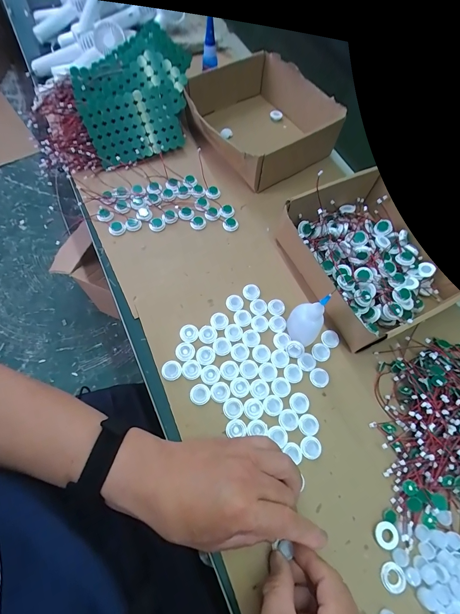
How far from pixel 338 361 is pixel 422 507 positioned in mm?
167

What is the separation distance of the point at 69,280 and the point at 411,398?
123.2 cm

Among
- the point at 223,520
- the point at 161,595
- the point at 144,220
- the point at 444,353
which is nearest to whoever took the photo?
the point at 223,520

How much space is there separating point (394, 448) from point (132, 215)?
1.482ft

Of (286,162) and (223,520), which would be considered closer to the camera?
(223,520)

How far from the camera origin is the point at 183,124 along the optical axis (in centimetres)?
50.7

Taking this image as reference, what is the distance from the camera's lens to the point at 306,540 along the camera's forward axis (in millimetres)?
246

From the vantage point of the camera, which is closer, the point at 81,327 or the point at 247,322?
the point at 247,322

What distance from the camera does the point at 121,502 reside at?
24.9 cm

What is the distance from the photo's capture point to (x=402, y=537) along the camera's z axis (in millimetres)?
292

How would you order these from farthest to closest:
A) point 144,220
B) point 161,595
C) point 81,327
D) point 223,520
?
1. point 81,327
2. point 144,220
3. point 161,595
4. point 223,520

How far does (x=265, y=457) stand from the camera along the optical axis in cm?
27.9

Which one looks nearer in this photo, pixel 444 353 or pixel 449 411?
pixel 449 411

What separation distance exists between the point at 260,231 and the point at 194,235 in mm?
99

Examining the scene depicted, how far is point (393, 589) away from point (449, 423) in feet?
0.549

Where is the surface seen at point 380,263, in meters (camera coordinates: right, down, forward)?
(0.199, -0.058, 0.389)

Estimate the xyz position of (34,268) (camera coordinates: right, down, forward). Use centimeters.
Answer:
(-78.9, -15.6, 118.8)

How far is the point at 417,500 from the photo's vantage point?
30.8 centimetres

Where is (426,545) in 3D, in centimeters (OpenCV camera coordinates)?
(19.6, 23.7, 29.3)

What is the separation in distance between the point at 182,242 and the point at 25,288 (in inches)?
40.22

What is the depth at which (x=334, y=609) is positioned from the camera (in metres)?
0.220

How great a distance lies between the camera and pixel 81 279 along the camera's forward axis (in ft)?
2.975

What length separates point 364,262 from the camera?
1.267 ft
